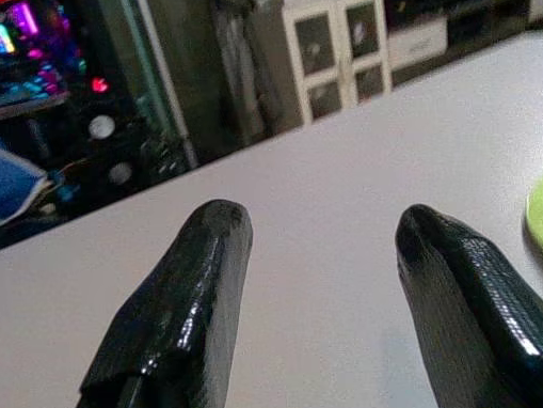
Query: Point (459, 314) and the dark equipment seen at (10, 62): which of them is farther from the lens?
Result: dark equipment seen at (10, 62)
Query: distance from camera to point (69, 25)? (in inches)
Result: 40.3
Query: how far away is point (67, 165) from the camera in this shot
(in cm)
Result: 90.9
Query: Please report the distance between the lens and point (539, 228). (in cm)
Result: 33.4
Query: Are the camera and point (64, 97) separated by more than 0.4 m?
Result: Yes
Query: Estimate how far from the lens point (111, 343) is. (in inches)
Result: 2.5
